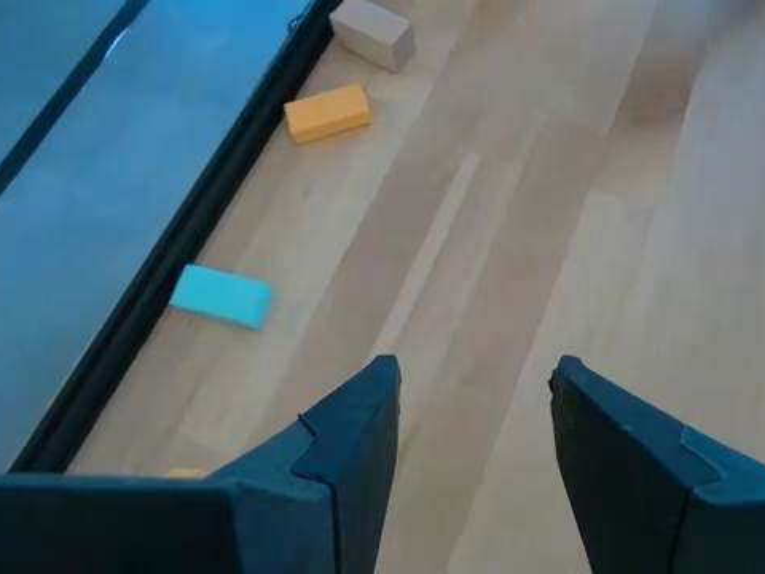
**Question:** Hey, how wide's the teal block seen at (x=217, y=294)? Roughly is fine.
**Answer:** 3 centimeters

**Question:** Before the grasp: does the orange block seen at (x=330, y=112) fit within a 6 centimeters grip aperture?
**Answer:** yes

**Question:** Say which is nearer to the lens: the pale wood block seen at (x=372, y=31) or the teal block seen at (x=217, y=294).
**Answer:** the teal block

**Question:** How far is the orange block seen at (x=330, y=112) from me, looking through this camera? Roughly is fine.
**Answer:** 39 centimeters

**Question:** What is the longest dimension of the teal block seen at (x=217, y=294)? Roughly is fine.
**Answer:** 7 centimeters

